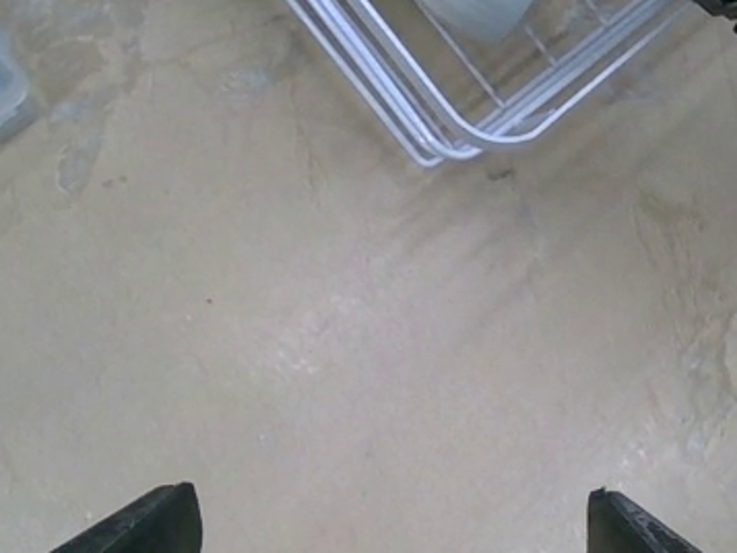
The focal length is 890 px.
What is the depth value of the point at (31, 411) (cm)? I'd estimate 35.8 centimetres.
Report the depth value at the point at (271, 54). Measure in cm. It's 39.2 centimetres away.
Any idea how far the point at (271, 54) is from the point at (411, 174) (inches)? My estimate is 3.1 inches.
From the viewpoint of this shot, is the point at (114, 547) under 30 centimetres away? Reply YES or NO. YES.
